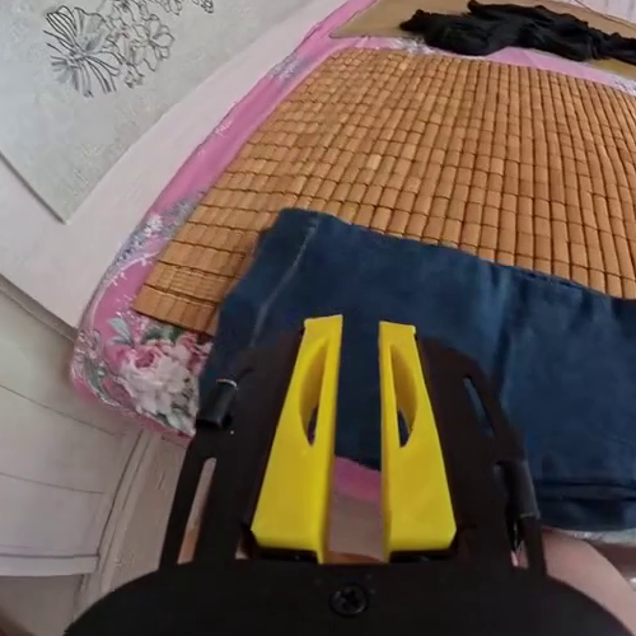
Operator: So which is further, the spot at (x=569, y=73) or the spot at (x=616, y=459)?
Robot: spot at (x=569, y=73)
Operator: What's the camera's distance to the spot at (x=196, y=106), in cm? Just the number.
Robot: 58.3
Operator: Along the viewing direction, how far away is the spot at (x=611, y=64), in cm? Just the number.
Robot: 60.5
